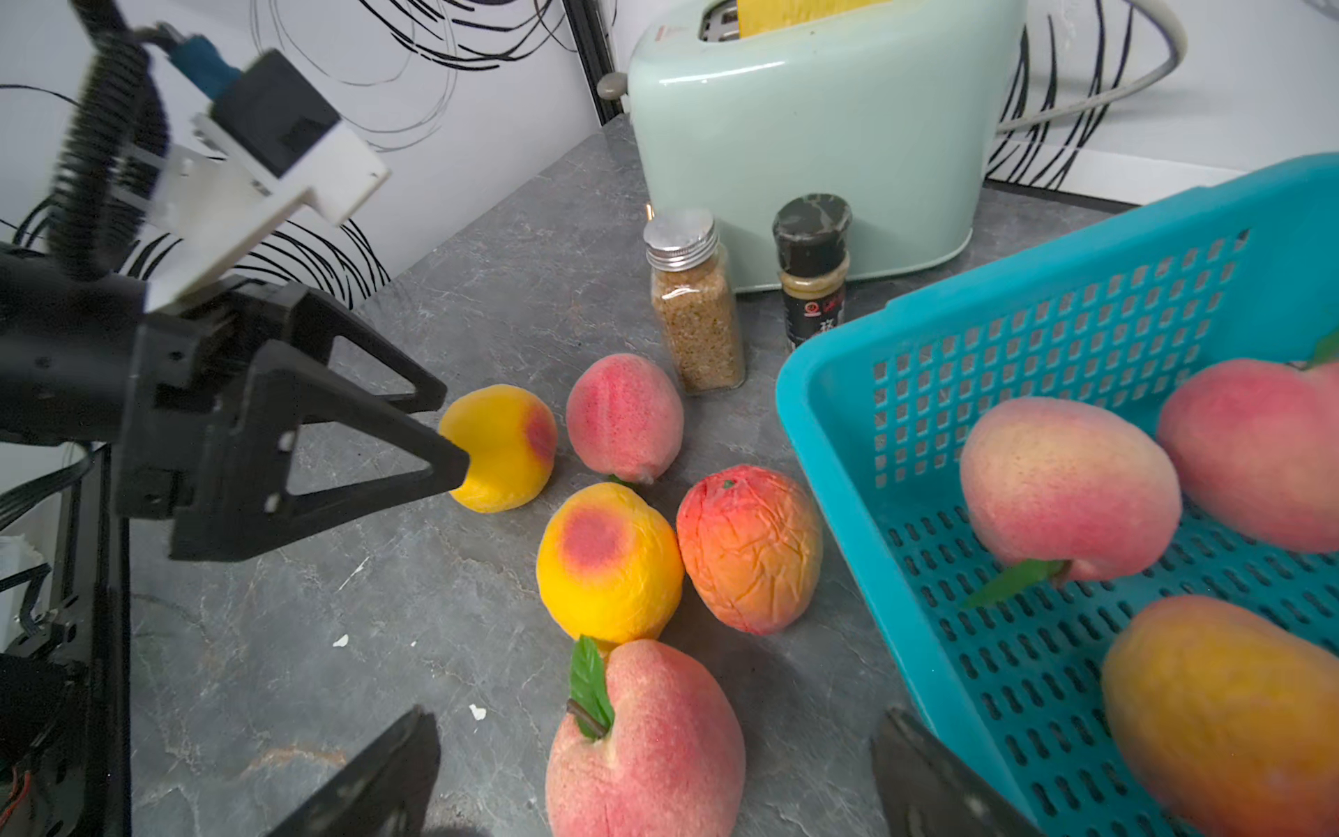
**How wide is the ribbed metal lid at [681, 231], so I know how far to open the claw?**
About 4.0 cm.

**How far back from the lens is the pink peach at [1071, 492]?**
About 17.6 cm.

